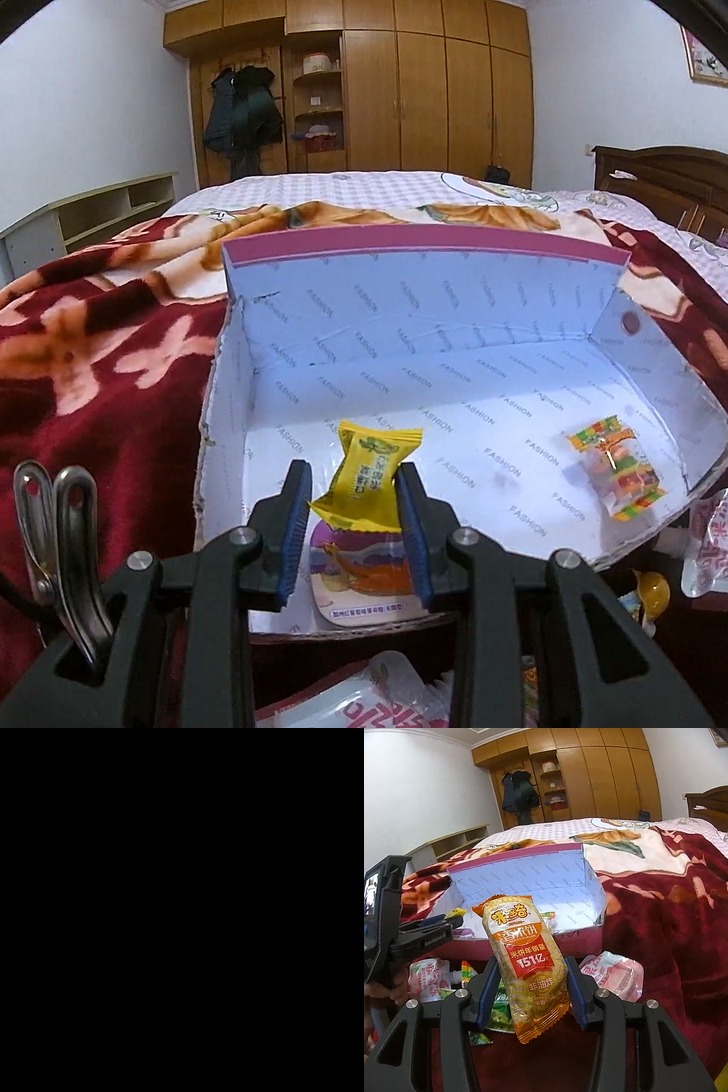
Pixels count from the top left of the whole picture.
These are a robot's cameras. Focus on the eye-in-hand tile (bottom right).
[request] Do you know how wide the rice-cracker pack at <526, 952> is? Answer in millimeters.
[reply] 42
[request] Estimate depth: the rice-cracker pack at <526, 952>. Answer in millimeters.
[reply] 106
